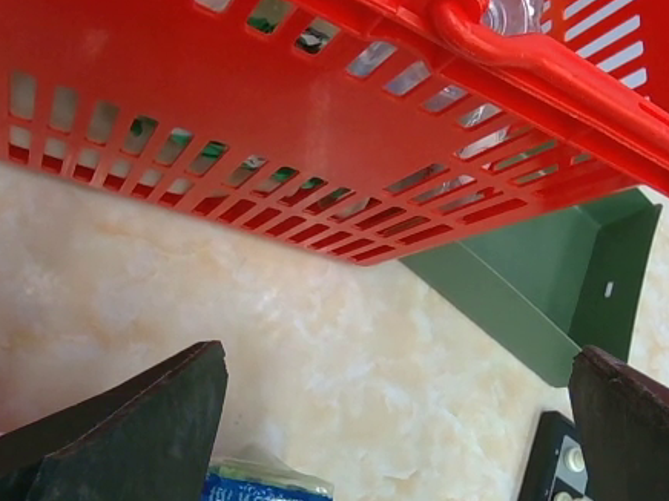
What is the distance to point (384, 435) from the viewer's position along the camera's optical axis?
37.6cm

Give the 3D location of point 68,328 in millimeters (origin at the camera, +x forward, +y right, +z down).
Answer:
(313, -134, 40)

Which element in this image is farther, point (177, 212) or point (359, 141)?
point (177, 212)

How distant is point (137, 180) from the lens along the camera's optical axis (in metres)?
0.310

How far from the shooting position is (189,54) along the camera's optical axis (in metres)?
0.207

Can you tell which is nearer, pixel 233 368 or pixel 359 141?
pixel 359 141

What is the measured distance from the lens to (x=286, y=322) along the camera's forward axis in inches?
14.58

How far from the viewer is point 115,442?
95 millimetres

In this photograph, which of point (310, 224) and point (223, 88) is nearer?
point (223, 88)

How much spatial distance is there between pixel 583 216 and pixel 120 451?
0.523m

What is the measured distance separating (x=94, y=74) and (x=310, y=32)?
0.086m

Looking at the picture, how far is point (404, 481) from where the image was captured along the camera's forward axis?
14.67 inches

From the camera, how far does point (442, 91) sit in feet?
0.684

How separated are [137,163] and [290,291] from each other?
5.00 inches

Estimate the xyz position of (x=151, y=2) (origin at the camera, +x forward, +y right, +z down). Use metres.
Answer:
(0.186, -0.054, -0.073)

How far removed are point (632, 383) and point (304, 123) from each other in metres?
0.163

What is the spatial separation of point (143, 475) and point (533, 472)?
1.245ft

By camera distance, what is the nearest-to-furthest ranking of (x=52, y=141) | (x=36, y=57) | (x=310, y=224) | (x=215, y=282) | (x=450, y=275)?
1. (x=36, y=57)
2. (x=52, y=141)
3. (x=310, y=224)
4. (x=215, y=282)
5. (x=450, y=275)

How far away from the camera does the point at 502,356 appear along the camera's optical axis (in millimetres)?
446

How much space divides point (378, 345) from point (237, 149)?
18.4 centimetres

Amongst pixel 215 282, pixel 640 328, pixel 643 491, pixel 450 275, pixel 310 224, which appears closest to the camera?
pixel 643 491

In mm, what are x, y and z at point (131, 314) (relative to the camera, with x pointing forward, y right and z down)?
(329, -108, 35)

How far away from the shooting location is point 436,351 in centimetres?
41.7
